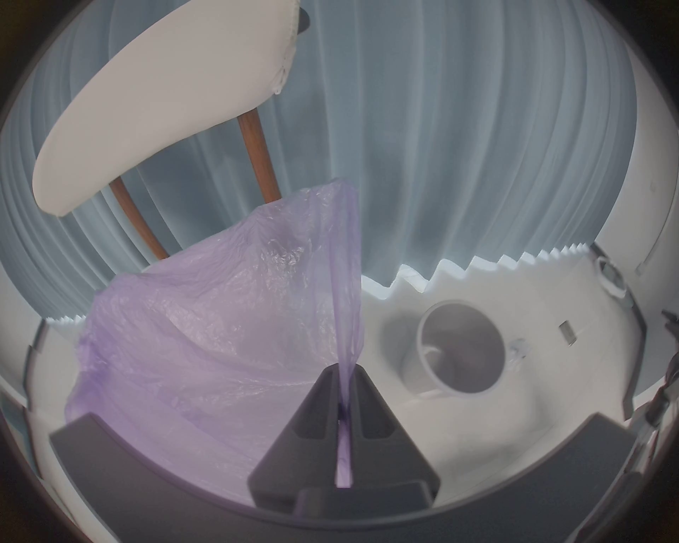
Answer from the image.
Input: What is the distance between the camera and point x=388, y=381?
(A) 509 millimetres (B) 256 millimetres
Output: A
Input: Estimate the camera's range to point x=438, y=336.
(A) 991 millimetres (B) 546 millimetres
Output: B
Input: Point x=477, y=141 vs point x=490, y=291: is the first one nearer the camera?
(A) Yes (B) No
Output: A
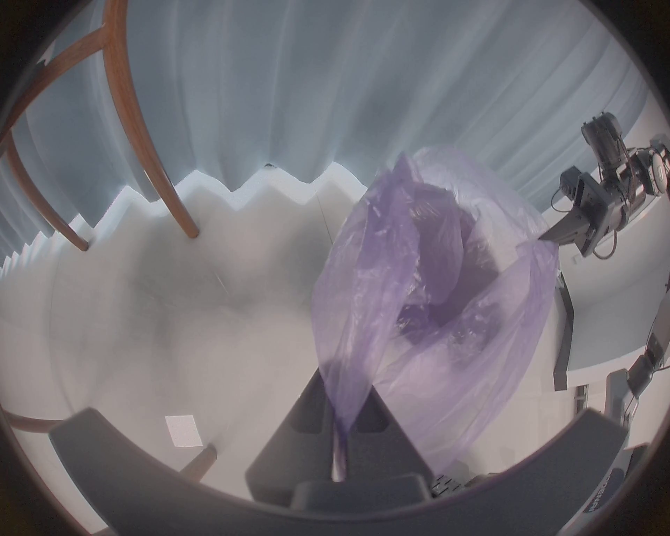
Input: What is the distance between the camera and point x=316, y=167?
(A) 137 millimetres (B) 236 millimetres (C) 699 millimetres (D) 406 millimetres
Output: D
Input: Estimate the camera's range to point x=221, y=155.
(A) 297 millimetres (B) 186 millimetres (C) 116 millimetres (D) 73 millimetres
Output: A
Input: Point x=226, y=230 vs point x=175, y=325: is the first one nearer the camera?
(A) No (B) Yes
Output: A
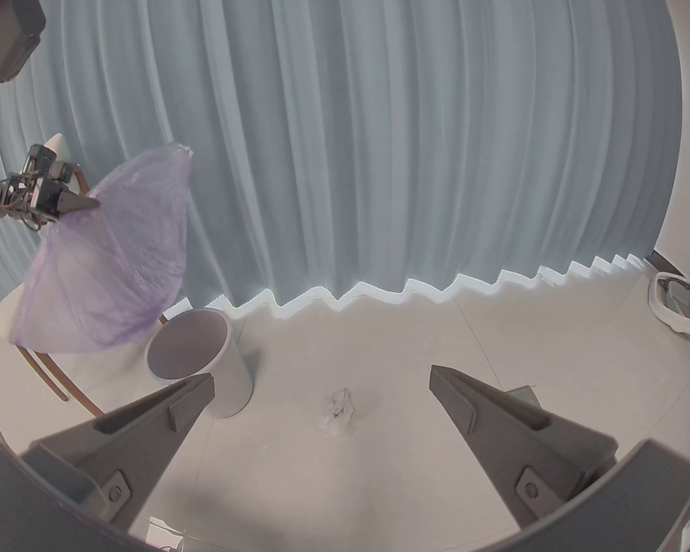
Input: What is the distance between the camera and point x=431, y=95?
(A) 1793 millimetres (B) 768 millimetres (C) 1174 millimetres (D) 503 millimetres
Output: D
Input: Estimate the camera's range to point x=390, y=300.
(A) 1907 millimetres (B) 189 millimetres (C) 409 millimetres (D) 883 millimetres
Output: D
